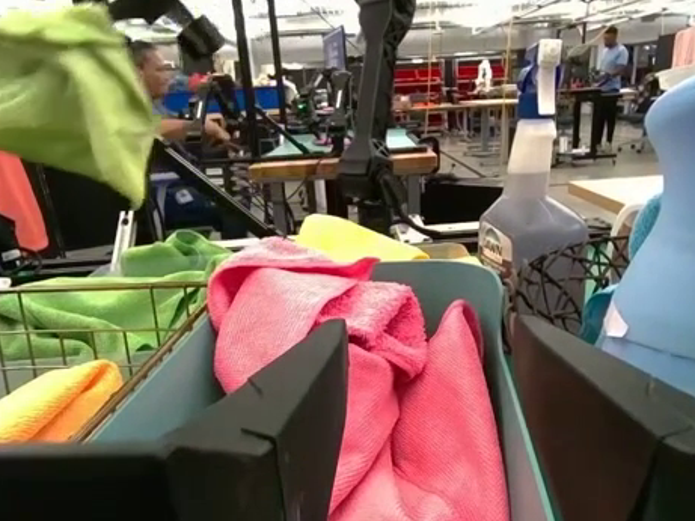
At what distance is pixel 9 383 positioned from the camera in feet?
1.305

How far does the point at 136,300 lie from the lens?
1.257ft

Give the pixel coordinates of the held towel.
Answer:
[58, 86]

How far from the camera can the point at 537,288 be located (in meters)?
0.390

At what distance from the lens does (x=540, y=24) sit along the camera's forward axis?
185.23 inches

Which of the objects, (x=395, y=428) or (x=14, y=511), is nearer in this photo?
(x=14, y=511)

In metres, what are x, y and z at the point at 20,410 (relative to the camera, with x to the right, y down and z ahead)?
(-0.186, 0.086, 0.289)

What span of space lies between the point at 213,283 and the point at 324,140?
213.1 cm

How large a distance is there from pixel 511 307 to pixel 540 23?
5.263m

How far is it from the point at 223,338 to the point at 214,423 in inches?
9.10

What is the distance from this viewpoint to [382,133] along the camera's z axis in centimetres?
74.0

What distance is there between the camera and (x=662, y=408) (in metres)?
0.062

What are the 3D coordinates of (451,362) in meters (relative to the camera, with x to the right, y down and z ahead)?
(0.066, 0.064, 0.304)

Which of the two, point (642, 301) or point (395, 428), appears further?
point (395, 428)

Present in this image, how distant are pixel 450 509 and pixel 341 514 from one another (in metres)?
0.054

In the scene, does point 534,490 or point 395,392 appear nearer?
point 534,490

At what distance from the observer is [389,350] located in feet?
0.976

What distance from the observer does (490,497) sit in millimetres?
252
